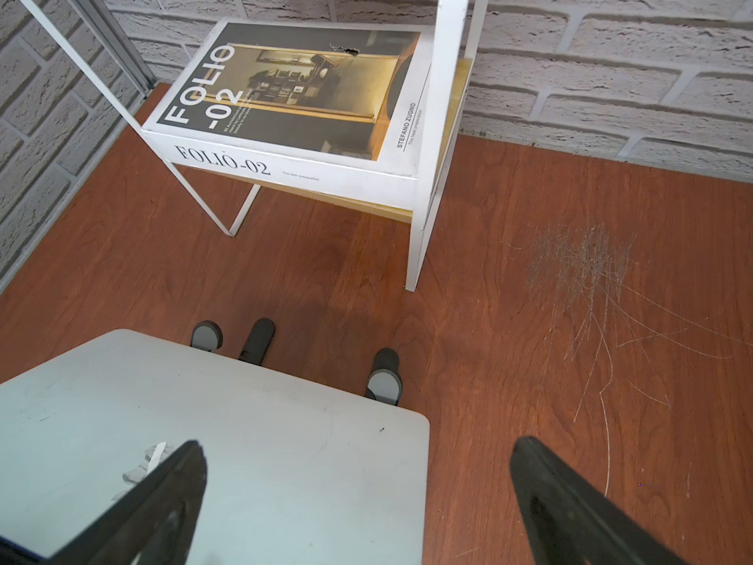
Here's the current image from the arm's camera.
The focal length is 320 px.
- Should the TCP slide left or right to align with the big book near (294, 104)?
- left
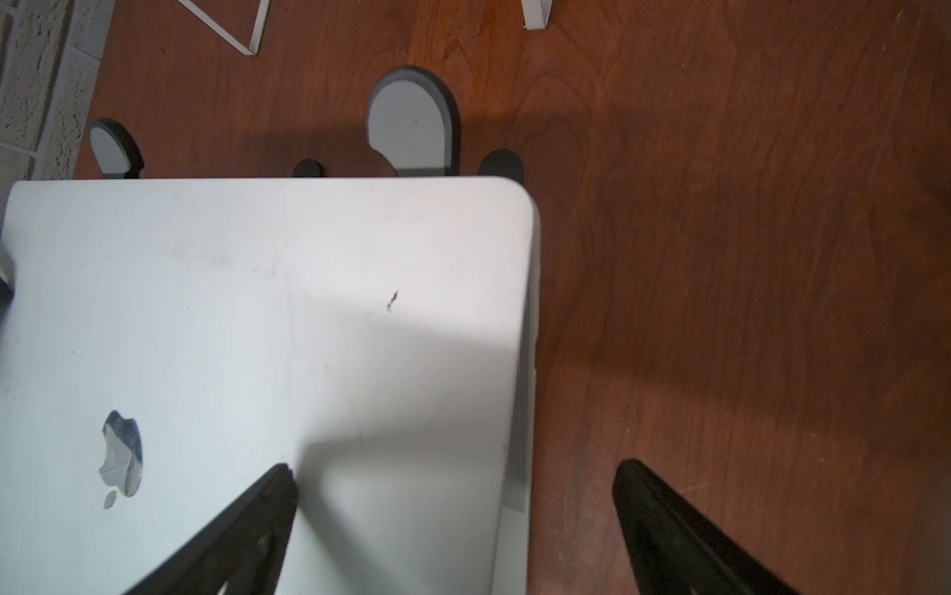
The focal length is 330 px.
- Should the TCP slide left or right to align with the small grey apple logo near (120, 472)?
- left
